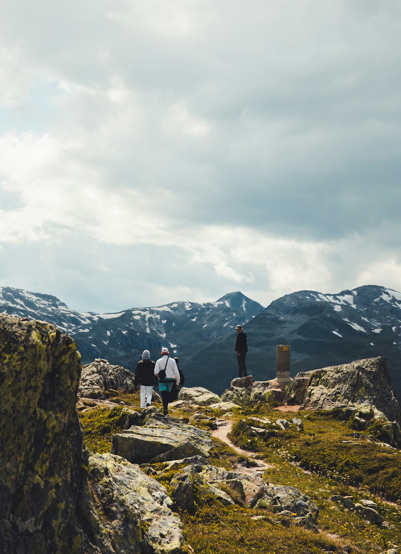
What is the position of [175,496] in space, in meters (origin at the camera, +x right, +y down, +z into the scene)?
(-0.82, 7.09, 11.91)

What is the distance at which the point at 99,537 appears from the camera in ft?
26.6

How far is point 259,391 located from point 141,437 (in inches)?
1149

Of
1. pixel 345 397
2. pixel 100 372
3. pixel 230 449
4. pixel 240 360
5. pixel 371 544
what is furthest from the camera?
pixel 100 372

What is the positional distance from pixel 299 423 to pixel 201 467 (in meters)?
15.2

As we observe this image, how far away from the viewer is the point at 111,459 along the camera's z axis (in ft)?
37.2

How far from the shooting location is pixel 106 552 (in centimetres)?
798

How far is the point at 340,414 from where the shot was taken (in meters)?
31.4

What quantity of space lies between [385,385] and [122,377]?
32.2m

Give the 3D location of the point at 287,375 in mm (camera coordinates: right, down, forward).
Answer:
(10481, 11822, 44312)

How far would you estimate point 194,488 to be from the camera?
40.9 feet

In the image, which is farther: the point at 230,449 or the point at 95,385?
the point at 95,385

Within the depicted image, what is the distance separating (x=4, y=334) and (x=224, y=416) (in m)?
26.7

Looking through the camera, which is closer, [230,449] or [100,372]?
[230,449]

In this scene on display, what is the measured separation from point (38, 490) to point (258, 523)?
7.30 metres

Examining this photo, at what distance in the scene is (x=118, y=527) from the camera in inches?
338

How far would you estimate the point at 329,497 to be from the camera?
52.8ft

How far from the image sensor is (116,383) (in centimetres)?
4828

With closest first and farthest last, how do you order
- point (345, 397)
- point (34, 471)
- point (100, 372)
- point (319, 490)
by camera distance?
point (34, 471)
point (319, 490)
point (345, 397)
point (100, 372)

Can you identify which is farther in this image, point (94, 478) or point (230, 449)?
point (230, 449)

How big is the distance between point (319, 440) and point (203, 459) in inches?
391

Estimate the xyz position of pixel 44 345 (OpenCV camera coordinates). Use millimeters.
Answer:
(-3473, 1515, 8188)

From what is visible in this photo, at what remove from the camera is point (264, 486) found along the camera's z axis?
14289 millimetres
